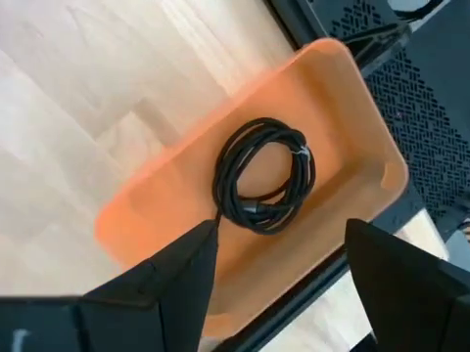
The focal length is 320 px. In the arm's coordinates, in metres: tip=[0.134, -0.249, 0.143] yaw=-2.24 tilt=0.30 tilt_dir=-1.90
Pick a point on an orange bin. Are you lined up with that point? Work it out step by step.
Orange bin: pixel (155, 199)
Where the gripper would land: (208, 154)
Gap right in the picture ≈ -0.042 m
Gap up in the picture ≈ -0.033 m
Picture right, in the arm's axes = (cos(yaw), sin(yaw)) = (cos(-2.24), sin(-2.24)) = (-0.620, -0.784)
Picture up, in the arm's axes = (-sin(yaw), cos(yaw)) = (0.784, -0.620)
Move = gap right * picture right + gap up * picture up = -0.042 * (-0.620, -0.784) + (-0.033) * (0.784, -0.620) = (0.000, 0.053) m
Target = tip + move = (0.134, -0.249) + (0.000, 0.053) = (0.134, -0.196) m
Length of the move = sqrt(0.000^2 + 0.053^2) = 0.053 m
Lined up (within 0.02 m)? 0.053 >= 0.02, so no
